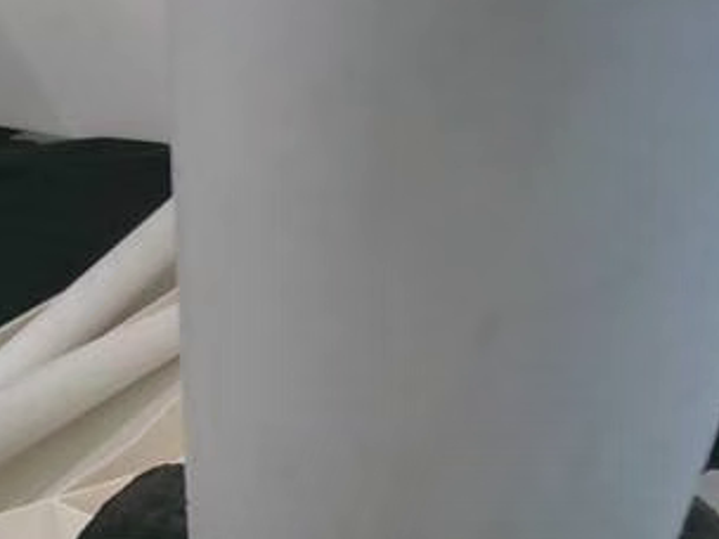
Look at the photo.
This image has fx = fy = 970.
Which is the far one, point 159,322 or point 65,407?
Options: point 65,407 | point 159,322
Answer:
point 159,322
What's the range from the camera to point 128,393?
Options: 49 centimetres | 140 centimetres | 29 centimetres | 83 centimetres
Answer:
49 centimetres
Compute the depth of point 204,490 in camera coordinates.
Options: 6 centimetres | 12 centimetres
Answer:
6 centimetres
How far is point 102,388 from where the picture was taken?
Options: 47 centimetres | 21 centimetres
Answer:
47 centimetres
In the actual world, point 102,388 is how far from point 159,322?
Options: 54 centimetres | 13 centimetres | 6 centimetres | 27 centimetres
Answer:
6 centimetres
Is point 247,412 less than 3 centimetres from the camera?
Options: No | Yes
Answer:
No
